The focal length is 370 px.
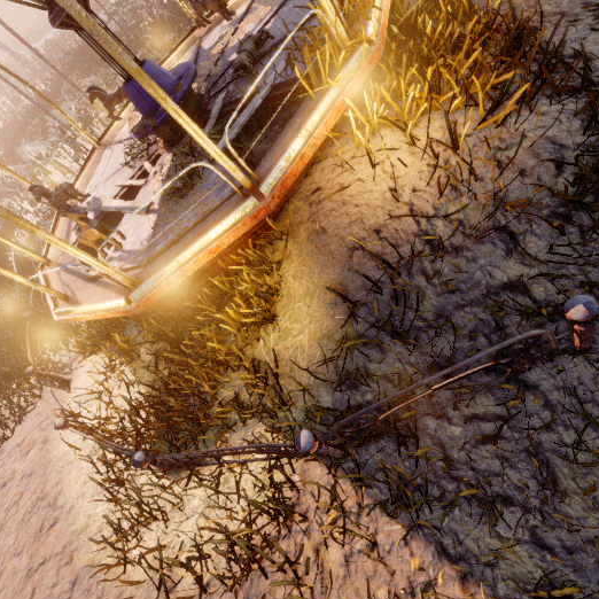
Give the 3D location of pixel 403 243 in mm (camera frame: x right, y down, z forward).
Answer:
(913, -498, 3264)

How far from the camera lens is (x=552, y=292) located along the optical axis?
277cm

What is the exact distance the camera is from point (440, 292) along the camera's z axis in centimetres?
305

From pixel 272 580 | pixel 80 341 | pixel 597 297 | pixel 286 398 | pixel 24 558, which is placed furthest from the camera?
pixel 80 341

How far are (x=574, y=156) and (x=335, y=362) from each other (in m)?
2.58

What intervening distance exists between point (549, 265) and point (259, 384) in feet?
9.75

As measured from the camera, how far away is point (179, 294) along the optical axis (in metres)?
5.02

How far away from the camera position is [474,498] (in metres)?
2.64

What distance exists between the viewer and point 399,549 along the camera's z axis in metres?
2.73

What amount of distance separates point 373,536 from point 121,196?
6.71 metres

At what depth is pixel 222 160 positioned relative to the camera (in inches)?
141

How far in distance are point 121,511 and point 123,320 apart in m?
3.02

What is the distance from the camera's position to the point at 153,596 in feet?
11.0

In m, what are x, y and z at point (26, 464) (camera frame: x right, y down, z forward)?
(-4.07, 2.44, 5.40)

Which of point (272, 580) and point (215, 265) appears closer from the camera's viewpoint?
point (272, 580)

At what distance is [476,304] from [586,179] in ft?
3.61

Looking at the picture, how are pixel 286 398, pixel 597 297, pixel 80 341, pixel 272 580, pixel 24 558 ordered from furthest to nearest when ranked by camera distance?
pixel 80 341 → pixel 24 558 → pixel 286 398 → pixel 272 580 → pixel 597 297

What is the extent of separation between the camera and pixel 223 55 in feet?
22.7

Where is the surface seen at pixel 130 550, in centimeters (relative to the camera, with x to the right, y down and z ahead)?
(-168, 248, 363)

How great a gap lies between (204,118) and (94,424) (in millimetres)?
5117

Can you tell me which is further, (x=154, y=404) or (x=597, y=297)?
(x=154, y=404)

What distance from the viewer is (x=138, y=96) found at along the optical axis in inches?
230

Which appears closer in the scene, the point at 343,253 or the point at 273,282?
the point at 343,253
